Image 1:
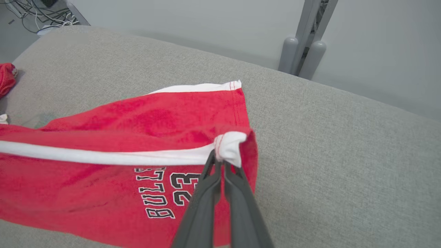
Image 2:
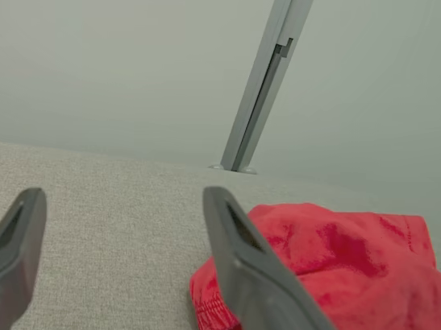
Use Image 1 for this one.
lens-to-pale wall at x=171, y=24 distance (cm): 57.8
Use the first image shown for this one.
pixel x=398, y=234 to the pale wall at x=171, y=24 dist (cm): 73.1
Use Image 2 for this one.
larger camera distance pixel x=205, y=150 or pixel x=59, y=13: pixel x=205, y=150
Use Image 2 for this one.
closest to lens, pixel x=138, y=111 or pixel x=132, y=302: pixel x=132, y=302
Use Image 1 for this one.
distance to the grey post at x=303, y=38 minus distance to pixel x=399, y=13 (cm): 13.6
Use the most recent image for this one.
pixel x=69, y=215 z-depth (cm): 30.8
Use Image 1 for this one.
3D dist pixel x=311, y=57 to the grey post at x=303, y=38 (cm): 5.7
